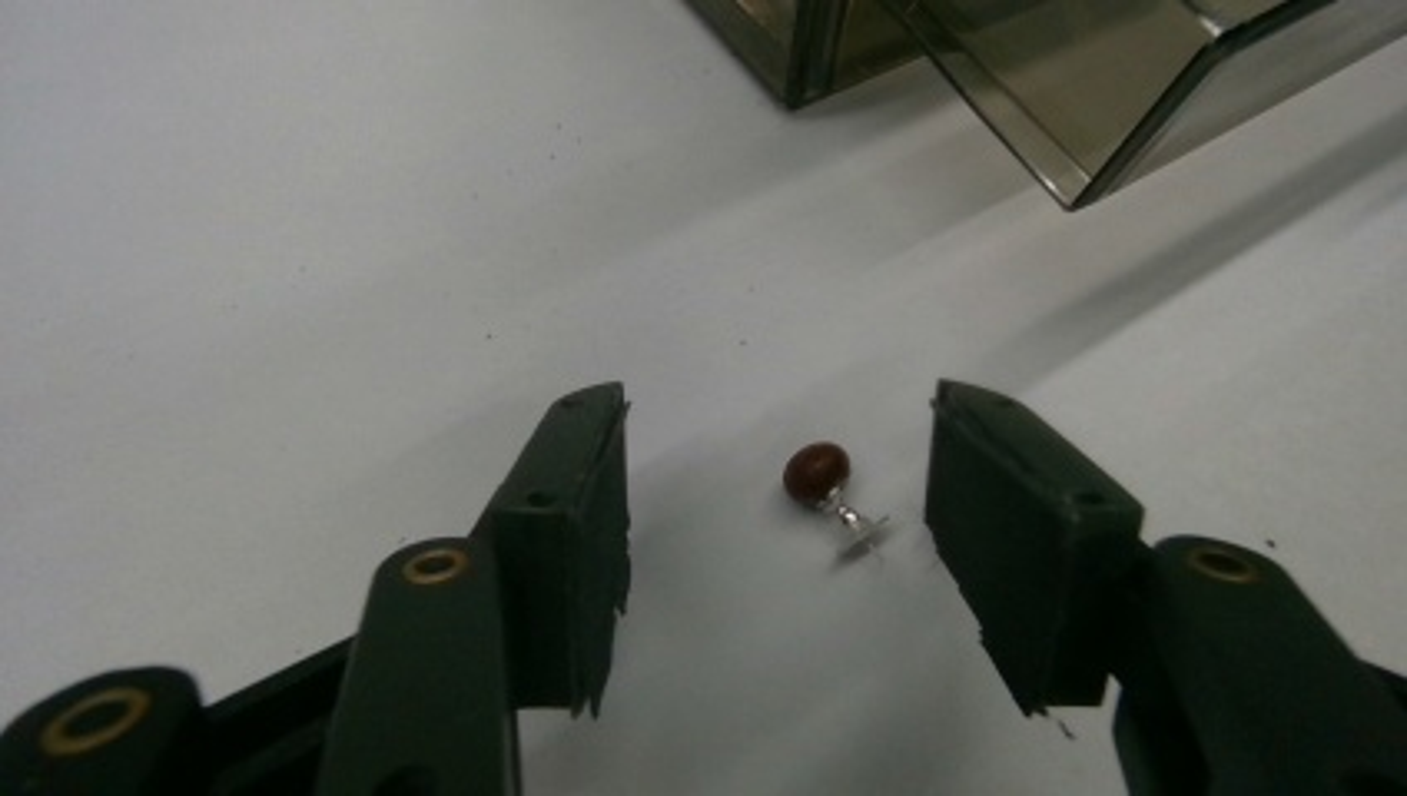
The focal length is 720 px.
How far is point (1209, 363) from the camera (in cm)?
13.6
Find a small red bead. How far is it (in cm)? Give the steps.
Location: (817, 469)
Endpoints: (792, 496), (839, 449)
Apparent span = √((839 − 792)² + (496 − 449)²) = 66 px
Actual span ≈ 1.1 cm
Depth = focal length × actual span / apparent span = 720 × 1.1 / 66 = 12.0 cm
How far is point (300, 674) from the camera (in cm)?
6.3
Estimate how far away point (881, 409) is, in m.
0.130
